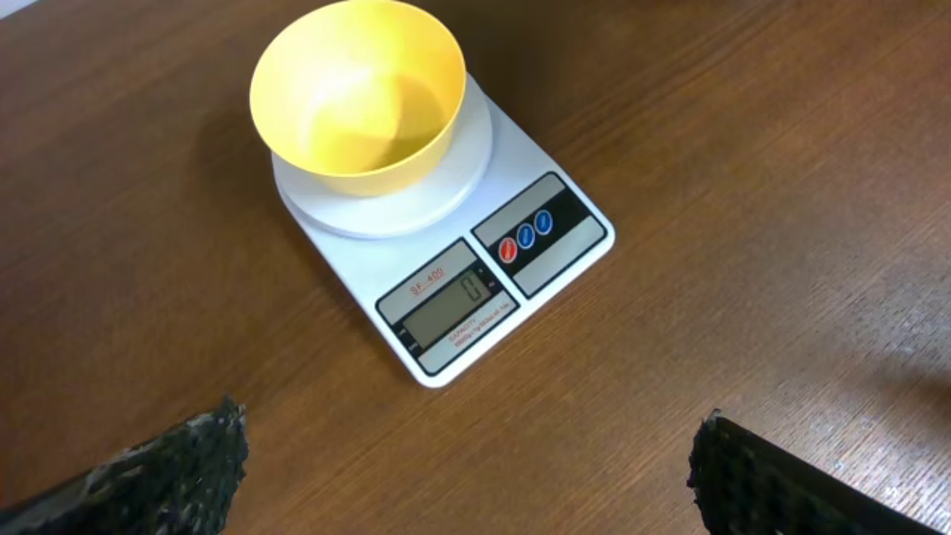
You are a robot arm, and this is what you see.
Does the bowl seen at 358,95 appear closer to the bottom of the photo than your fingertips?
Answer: No.
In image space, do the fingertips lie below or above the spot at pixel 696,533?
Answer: The fingertips appear above the spot at pixel 696,533 in the frame.
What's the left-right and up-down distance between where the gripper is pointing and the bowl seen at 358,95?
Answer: The move is 3.0 inches left and 1.4 inches up.
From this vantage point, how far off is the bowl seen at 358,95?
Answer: I'd estimate 12.3 inches.
